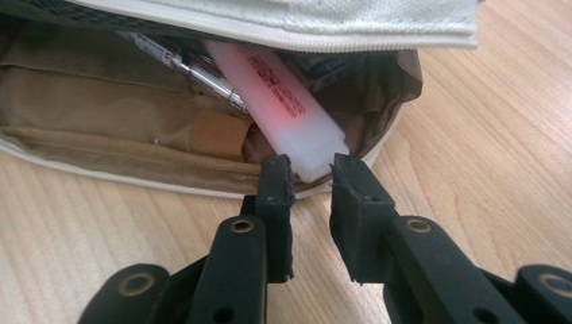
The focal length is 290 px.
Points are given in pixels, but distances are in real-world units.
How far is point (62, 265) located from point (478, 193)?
7.39 inches

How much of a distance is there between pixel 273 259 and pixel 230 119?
0.07m

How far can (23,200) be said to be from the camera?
0.453 feet

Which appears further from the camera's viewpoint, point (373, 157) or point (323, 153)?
point (373, 157)

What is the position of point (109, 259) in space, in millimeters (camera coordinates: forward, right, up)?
(127, -77, -43)

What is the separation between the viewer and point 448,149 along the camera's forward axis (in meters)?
0.14

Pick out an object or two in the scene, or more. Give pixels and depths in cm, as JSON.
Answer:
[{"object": "pink-printed white eraser", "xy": [283, 101], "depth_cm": 10.9}]

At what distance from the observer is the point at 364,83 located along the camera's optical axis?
13.9cm

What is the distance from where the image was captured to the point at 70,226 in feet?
0.44

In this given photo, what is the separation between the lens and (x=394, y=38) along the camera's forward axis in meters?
0.08

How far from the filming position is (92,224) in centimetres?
13.3

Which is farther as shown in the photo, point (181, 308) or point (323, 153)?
point (323, 153)

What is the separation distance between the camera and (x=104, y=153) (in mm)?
139

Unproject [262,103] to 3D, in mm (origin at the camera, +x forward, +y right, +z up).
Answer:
(111, -9, 22)

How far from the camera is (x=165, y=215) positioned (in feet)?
0.44

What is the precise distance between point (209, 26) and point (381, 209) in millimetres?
71

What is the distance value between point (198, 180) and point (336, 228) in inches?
2.74

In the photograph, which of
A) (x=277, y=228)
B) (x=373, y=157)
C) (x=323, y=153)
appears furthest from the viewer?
(x=373, y=157)
